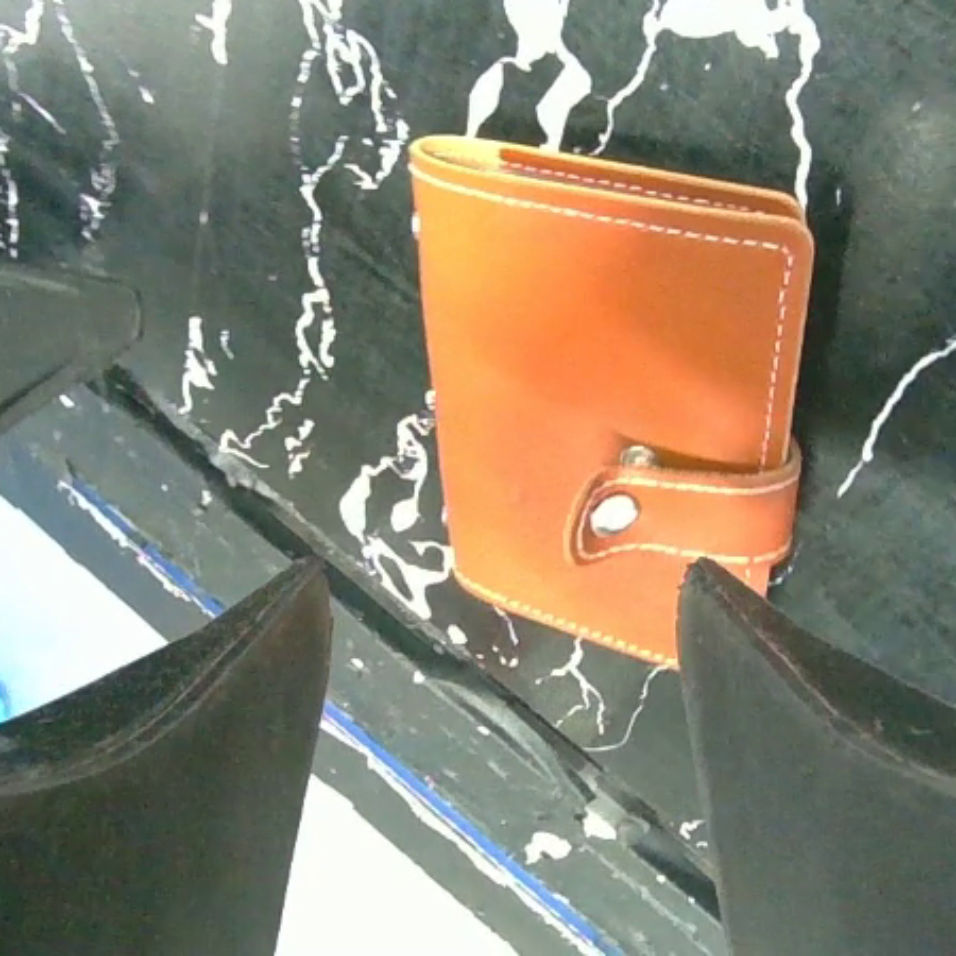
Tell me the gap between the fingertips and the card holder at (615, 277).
5.3cm
